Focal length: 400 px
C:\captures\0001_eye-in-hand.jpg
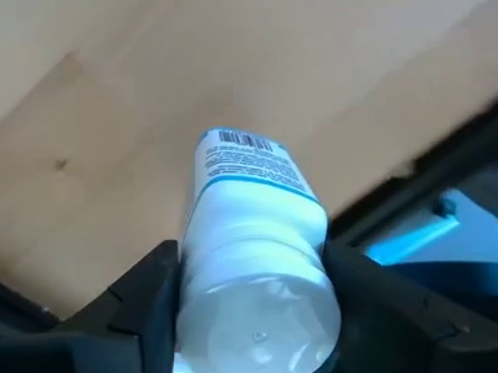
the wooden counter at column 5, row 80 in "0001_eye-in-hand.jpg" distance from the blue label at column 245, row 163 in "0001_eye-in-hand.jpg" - 0.102m
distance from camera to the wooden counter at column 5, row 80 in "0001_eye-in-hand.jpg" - 0.146m
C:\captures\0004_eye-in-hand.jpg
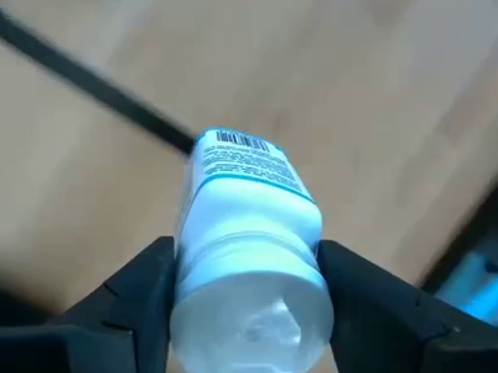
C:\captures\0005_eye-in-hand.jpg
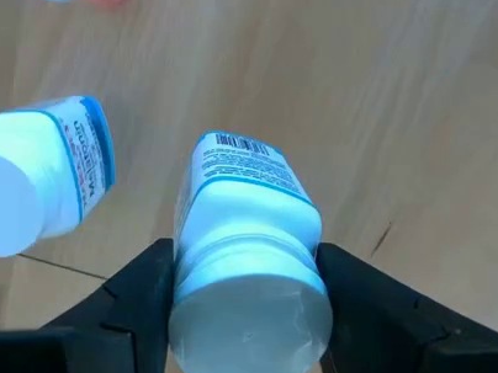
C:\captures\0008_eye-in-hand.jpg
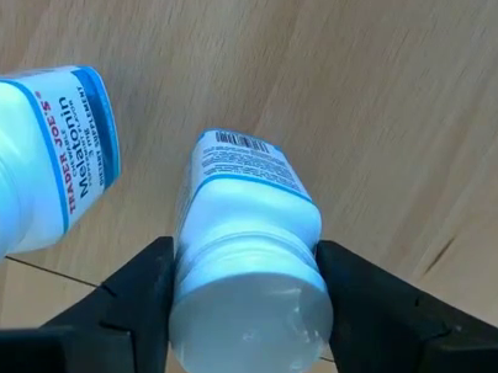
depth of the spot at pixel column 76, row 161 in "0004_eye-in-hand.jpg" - 0.350m
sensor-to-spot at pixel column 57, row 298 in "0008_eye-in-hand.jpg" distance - 0.251m
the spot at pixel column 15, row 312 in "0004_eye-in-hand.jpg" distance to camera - 0.354m
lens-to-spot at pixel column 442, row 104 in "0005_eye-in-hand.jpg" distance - 0.249m
